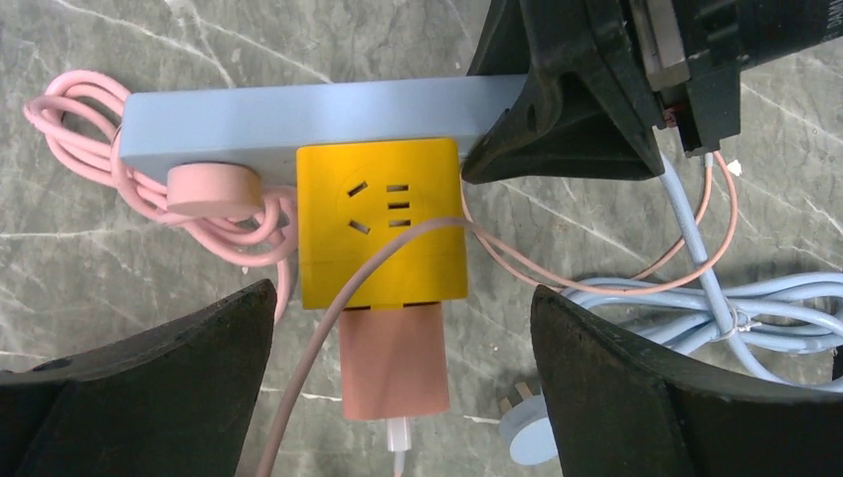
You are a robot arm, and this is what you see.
If the pale blue-white socket bar near 244,126 were pushed toward the left edge of the photo, would it get horizontally farther from the yellow cube adapter near 376,186?
=> yes
Is the pale blue-white socket bar near 244,126's pixel column index in the image lower than the yellow cube adapter near 376,186's?
=> yes
